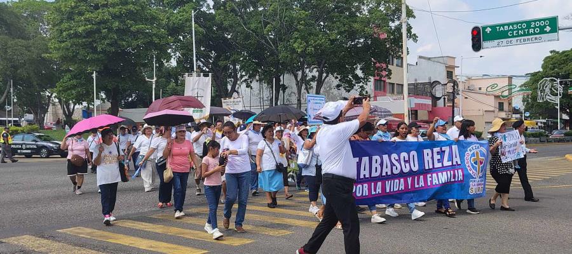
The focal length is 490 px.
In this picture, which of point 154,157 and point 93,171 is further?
point 93,171

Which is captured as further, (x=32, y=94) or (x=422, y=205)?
(x=32, y=94)

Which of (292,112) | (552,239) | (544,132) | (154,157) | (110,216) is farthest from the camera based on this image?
(544,132)

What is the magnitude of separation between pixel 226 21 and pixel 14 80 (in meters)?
27.5

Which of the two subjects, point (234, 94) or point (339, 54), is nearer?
point (339, 54)

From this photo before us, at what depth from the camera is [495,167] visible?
373 inches

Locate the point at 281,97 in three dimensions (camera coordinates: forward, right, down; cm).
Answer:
(4997, -49, -301)

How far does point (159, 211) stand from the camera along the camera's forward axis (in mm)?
10070

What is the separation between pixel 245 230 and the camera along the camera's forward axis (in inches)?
310

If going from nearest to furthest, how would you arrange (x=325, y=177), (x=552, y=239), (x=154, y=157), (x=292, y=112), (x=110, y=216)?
(x=325, y=177)
(x=552, y=239)
(x=110, y=216)
(x=154, y=157)
(x=292, y=112)

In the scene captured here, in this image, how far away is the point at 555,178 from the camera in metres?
15.6

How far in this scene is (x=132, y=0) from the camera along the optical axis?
39188 mm

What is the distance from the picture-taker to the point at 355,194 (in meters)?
8.14

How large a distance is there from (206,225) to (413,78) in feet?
191

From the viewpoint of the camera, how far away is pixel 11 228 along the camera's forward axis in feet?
27.6

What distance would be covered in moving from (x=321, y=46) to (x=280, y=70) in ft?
19.9

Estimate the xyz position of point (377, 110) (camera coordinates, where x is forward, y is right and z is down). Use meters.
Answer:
(16.23, 3.02, -0.56)

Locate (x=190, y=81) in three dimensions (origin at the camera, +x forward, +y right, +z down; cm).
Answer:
(2353, -456, -218)

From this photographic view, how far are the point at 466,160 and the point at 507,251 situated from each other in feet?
11.2

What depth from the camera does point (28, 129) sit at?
41.1m

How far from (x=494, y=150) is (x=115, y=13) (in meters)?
34.3

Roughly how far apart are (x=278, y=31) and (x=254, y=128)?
25.8 m

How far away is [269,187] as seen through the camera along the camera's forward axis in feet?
33.2
